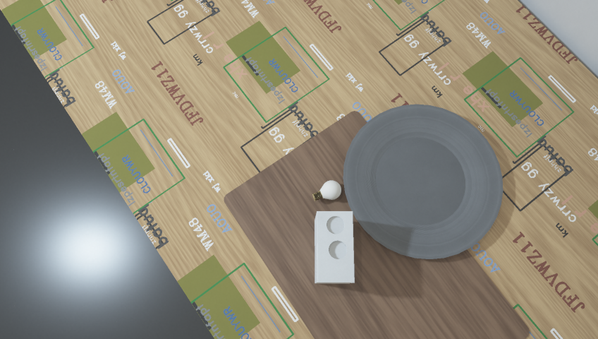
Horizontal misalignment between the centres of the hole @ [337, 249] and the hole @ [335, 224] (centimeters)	3
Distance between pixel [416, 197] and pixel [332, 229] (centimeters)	15
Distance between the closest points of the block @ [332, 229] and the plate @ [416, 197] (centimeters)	1
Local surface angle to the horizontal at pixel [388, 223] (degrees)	16
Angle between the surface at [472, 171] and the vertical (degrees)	71
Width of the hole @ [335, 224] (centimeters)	2
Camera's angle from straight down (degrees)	16
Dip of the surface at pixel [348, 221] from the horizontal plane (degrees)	0
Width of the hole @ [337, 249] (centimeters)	2
